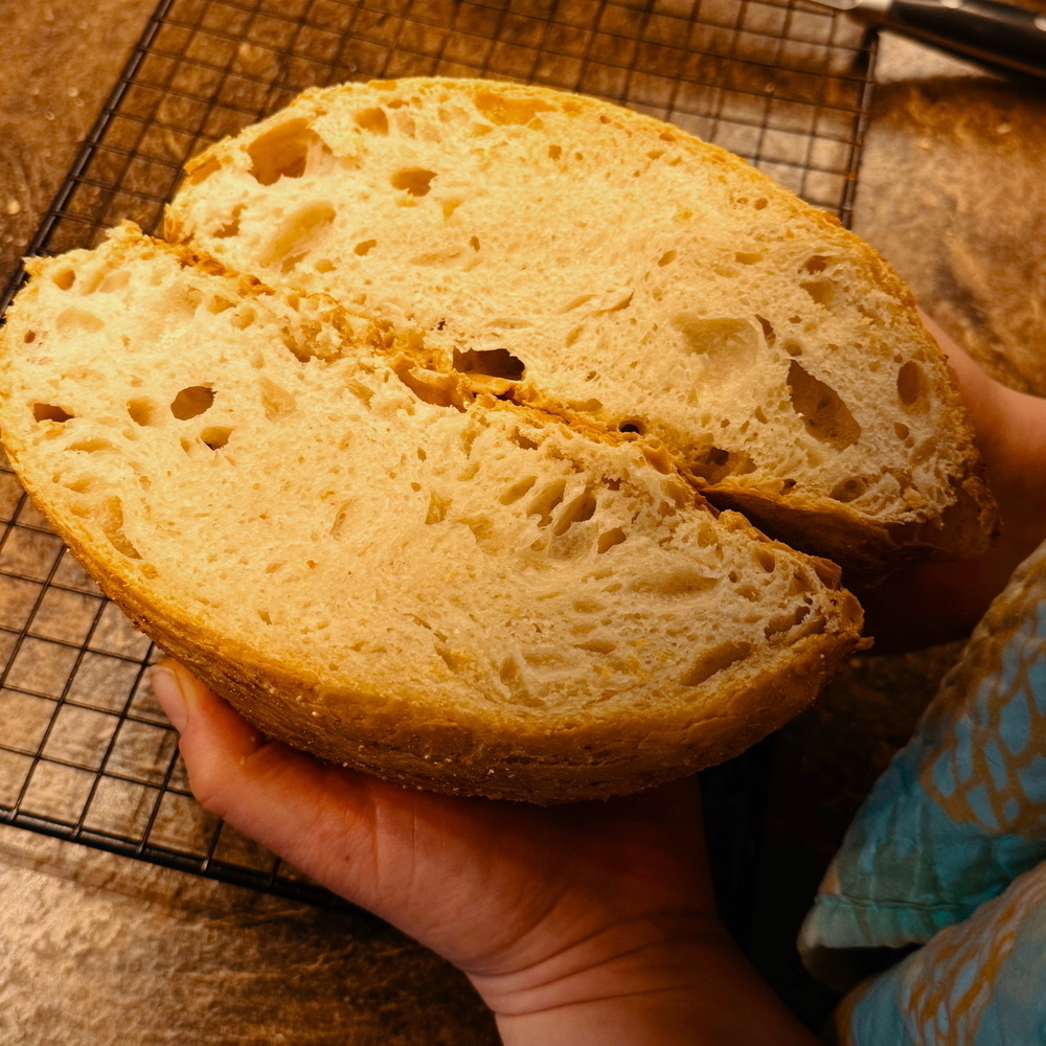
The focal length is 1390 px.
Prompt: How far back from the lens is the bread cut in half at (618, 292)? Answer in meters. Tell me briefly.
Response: The z-distance from the camera to the bread cut in half at (618, 292) is 0.345 meters.

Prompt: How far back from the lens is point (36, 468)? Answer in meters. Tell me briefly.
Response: The z-distance from the camera to point (36, 468) is 0.327 meters.

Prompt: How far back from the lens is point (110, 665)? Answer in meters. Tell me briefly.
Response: The z-distance from the camera to point (110, 665) is 0.394 meters.

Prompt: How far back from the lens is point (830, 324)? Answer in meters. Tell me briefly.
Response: The z-distance from the camera to point (830, 324) is 0.339 meters.

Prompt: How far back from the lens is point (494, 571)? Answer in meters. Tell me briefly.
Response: The z-distance from the camera to point (494, 571) is 0.311 meters.

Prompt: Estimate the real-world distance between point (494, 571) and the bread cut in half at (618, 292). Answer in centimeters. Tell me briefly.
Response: Going straight from point (494, 571) to the bread cut in half at (618, 292) covers 8.2 centimeters.

